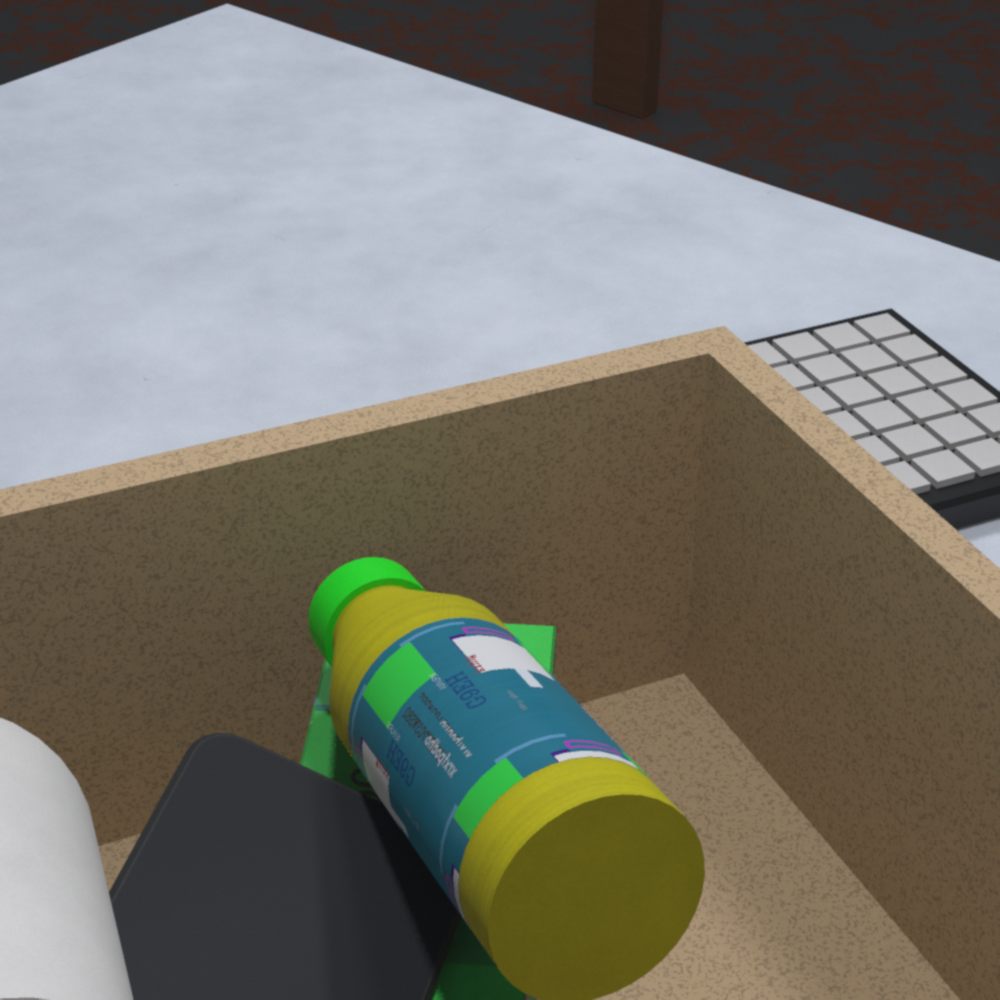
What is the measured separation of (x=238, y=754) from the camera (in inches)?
17.45

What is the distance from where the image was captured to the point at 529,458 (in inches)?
21.86

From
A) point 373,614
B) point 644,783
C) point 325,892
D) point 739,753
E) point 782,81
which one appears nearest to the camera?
point 644,783

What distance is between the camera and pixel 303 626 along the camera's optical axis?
552mm

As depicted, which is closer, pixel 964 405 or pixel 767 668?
pixel 767 668

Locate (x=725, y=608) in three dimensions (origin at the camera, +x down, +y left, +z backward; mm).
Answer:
(32, -67, -591)

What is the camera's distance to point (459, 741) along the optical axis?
0.40 m

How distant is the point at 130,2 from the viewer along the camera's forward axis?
382.3cm

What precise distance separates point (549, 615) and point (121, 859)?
0.468 feet

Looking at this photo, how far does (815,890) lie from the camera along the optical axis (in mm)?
550

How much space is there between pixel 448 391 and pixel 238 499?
0.07 metres

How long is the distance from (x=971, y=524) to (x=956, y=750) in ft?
0.74

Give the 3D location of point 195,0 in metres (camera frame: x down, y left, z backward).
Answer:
(-0.969, 0.591, -3.835)

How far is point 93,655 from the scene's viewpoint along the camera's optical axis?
0.53 m

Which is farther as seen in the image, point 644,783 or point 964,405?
point 964,405

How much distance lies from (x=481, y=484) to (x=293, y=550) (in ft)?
0.18

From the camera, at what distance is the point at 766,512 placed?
554 mm
